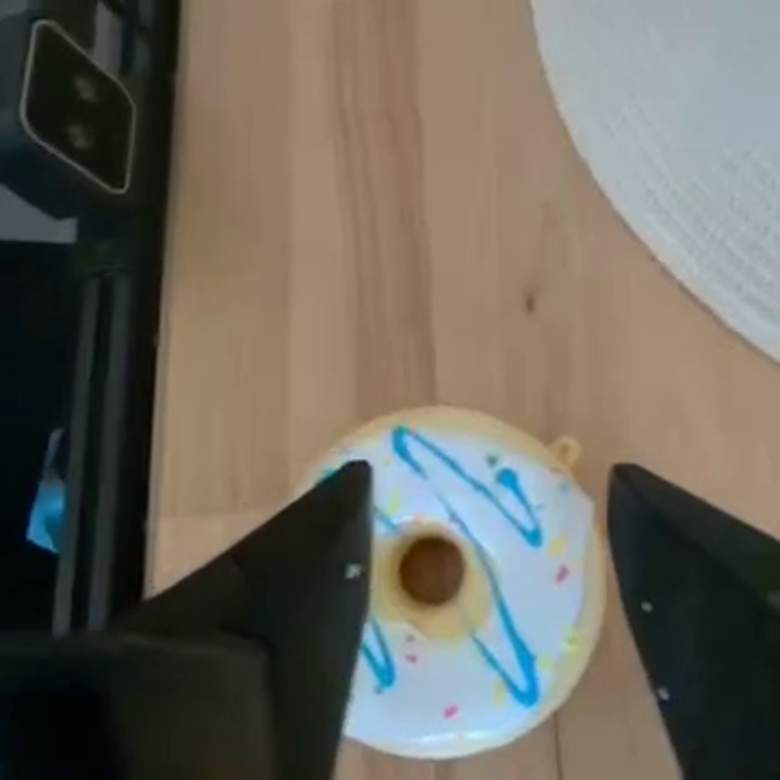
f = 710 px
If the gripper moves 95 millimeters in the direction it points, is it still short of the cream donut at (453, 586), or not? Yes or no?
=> no
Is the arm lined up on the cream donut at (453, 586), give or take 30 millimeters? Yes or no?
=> no
